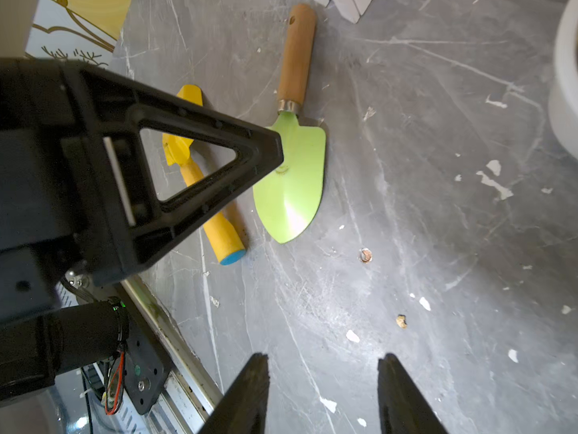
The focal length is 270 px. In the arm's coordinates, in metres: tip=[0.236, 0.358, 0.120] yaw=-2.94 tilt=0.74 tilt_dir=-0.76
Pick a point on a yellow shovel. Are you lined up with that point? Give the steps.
Yellow shovel: pixel (226, 243)
Where the gripper would land if it went straight down: (391, 308)
Gap right in the image ≈ -0.140 m
Gap up in the image ≈ 0.043 m
Image right, in the arm's axes = (cos(yaw), sin(yaw)) = (cos(-2.94), sin(-2.94)) = (-0.980, -0.200)
Image up, in the arm's axes = (-sin(yaw), cos(yaw)) = (0.200, -0.980)
Move = gap right * image right + gap up * image up = -0.140 * (-0.980, -0.200) + 0.043 * (0.200, -0.980) = (0.146, -0.014) m
Target = tip + move = (0.236, 0.358) + (0.146, -0.014) = (0.382, 0.344) m
Length of the move = sqrt(0.146^2 + (-0.014)^2) = 0.147 m
Lined up (within 0.02 m)? 0.147 >= 0.02, so no
